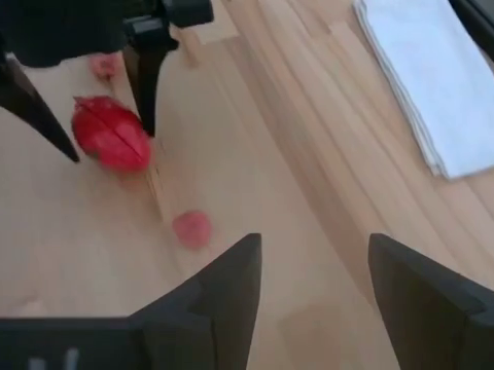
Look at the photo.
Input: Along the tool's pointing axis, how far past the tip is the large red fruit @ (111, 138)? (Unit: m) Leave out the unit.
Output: 0.132
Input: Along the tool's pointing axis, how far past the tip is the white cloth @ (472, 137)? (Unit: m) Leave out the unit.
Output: 0.214
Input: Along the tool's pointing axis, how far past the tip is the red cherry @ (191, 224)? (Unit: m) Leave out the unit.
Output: 0.132
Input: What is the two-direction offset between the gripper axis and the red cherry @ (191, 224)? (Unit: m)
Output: 0.085 left, 0.061 down
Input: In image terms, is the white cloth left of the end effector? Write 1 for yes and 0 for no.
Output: 0
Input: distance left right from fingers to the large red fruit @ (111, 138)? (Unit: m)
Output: 0.134 left
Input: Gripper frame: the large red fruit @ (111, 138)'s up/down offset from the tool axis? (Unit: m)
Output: 0.006 up
